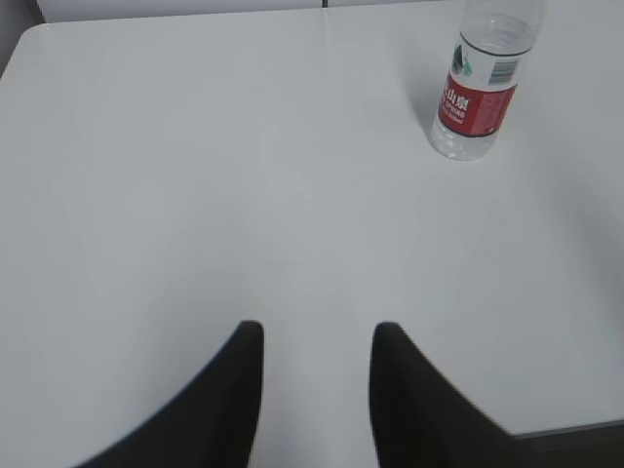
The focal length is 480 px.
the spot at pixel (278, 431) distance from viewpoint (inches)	13
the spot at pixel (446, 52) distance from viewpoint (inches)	23
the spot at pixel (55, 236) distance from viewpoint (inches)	17
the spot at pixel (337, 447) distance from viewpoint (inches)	12
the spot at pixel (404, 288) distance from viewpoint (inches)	15
